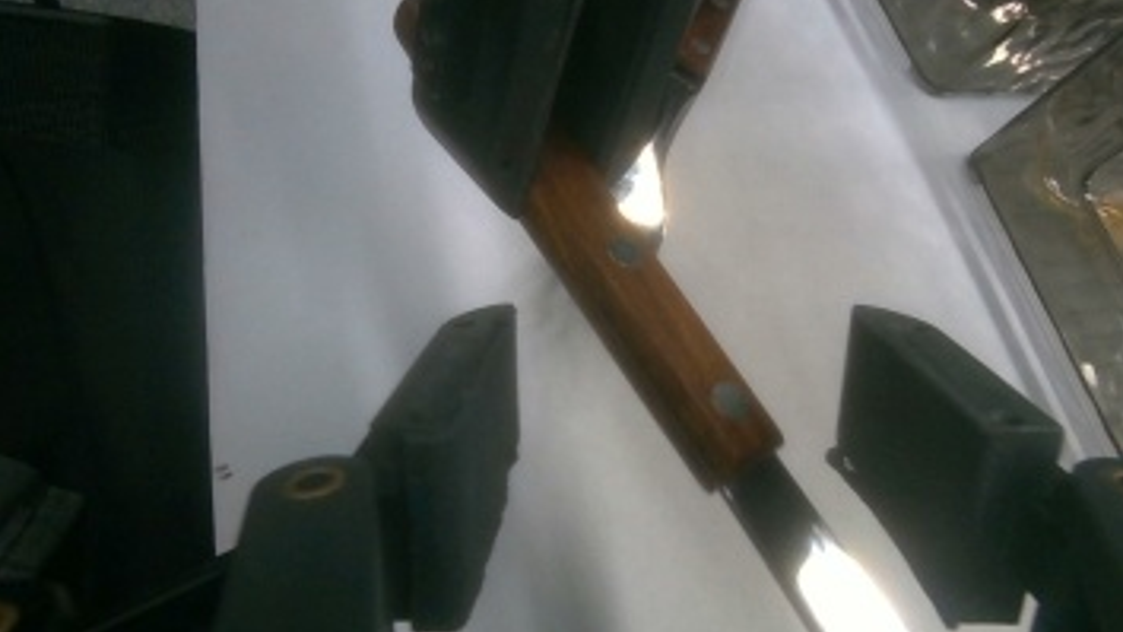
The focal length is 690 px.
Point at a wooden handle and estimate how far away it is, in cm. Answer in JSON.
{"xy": [680, 373], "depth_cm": 9.8}
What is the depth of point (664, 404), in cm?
9.8
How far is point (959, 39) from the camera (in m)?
0.253
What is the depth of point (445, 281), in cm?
16.4
